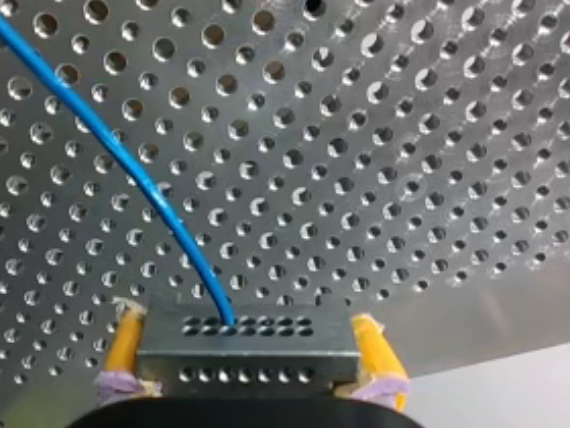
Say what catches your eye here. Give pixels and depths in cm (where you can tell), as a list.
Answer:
- cable (112,141)
- connector (245,357): 12.7 cm

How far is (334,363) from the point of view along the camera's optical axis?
0.128 meters

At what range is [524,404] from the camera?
15.22 inches

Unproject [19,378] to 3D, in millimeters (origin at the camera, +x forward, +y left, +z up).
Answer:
(327, 147, -90)

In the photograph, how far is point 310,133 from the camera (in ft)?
0.893

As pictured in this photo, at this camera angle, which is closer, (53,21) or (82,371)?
(53,21)

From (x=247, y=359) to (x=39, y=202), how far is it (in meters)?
0.178

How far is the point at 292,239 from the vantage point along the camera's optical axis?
297 mm

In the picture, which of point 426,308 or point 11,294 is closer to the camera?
point 11,294

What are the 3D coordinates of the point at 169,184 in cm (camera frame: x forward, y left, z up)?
(27.4, 5.2, 1.3)

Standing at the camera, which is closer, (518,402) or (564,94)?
(564,94)

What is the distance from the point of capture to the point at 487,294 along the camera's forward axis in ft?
1.087

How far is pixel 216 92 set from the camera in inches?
9.97

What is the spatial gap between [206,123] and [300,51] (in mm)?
48

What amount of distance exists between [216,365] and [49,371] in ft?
0.764

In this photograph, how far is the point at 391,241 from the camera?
0.311 meters

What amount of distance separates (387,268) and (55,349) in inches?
7.03

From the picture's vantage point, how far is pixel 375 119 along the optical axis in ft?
0.884
